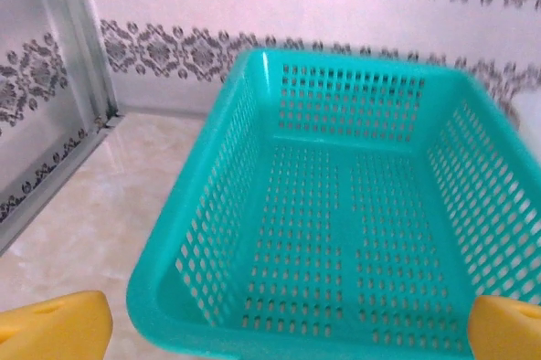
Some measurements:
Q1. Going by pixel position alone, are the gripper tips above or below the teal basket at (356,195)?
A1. Below

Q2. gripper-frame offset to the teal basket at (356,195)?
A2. Right 7.2 cm, then down 11.0 cm, then forward 26.7 cm

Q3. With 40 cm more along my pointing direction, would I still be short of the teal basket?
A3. No

